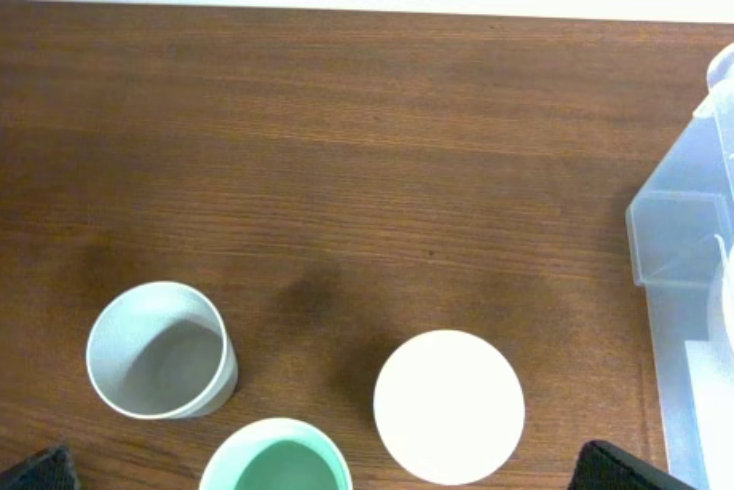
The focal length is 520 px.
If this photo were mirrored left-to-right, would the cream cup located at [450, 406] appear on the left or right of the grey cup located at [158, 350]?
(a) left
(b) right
(a) left

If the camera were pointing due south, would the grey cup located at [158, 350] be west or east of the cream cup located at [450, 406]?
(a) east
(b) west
(a) east

